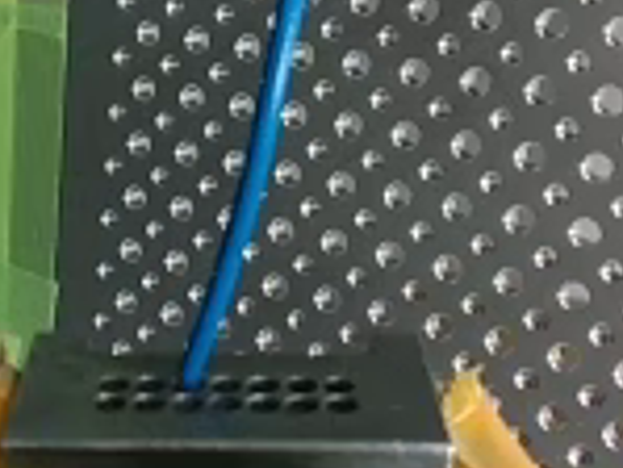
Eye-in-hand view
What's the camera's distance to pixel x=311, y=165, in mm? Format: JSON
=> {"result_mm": 424}
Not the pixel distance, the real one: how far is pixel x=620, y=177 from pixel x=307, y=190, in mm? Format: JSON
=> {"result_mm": 102}
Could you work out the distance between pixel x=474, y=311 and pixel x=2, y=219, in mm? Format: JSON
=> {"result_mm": 190}
